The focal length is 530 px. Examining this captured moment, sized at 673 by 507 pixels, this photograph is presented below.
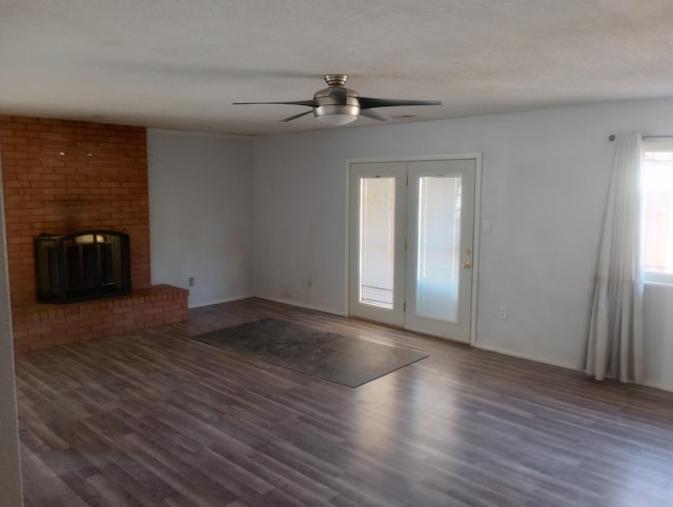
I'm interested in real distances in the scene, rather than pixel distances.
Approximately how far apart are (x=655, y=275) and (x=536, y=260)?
0.97 metres

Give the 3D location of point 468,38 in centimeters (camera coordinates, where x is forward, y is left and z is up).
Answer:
(244, -61, 99)

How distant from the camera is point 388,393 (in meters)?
4.19

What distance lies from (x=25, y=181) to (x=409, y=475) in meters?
4.86

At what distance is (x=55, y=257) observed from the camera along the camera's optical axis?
5.46 meters

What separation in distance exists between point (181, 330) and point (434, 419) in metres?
3.30

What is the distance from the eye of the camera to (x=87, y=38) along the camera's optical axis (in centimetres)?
246

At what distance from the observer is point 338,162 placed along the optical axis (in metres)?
6.57

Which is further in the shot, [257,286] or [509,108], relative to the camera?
[257,286]

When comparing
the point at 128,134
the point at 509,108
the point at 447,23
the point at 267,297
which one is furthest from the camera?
the point at 267,297

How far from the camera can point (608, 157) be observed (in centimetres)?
446

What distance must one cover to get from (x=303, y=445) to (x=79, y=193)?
13.6 ft

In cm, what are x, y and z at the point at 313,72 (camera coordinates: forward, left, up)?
(318, 14, 109)

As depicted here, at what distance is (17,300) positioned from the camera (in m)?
5.55

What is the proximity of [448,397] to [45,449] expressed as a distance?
9.22 feet

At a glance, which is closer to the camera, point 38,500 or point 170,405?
point 38,500

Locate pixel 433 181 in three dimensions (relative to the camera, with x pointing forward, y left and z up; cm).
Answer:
(563, -104, 77)

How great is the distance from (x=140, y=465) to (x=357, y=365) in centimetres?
219

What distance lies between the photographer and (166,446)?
3326mm

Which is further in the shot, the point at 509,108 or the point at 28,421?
the point at 509,108

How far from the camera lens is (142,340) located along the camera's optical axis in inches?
219

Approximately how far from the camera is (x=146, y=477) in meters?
2.97

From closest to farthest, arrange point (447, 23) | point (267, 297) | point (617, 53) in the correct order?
point (447, 23) < point (617, 53) < point (267, 297)
